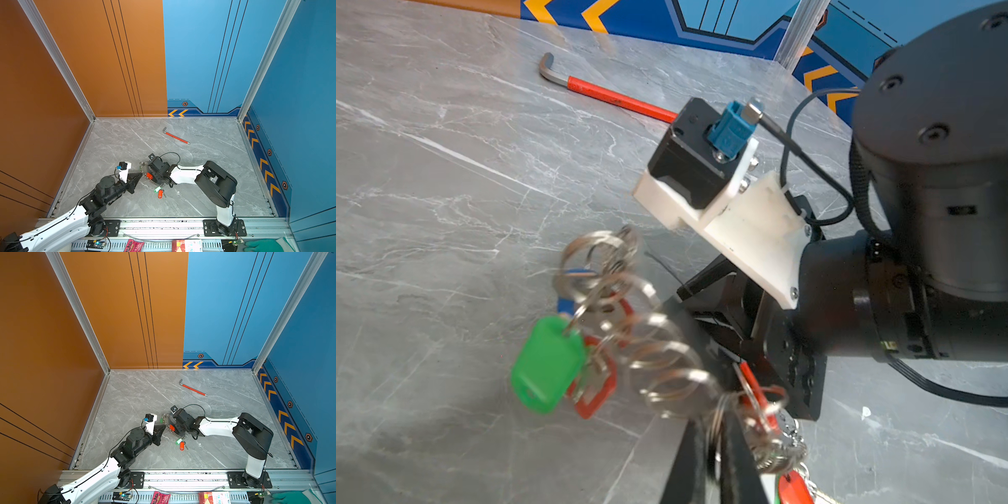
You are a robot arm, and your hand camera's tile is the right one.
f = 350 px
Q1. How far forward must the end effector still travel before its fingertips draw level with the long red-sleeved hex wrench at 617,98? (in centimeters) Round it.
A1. 37 cm or so.

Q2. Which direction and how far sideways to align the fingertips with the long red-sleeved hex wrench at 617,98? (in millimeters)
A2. Roughly 109 mm left for the long red-sleeved hex wrench at 617,98.

